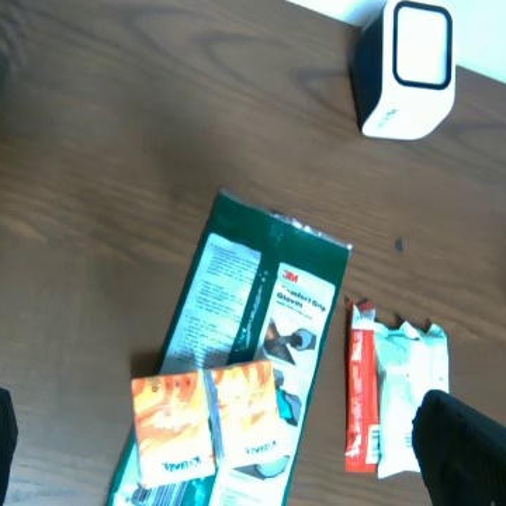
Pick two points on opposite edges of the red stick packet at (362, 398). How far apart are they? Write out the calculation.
Physical span: about 14.6 cm
Edge pixels: (362, 304), (362, 471)
Apparent span = 471 - 304 = 167 px
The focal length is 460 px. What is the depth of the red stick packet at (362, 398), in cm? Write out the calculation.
Depth = focal length * physical span / apparent span = 460 * 14.6 / 167 = 40.2 cm
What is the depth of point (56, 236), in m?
0.386
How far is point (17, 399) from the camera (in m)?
0.344
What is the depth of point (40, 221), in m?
0.386
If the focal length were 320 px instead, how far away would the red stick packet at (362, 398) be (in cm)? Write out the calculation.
Depth = focal length * physical span / apparent span = 320 * 14.6 / 167 = 28.0 cm
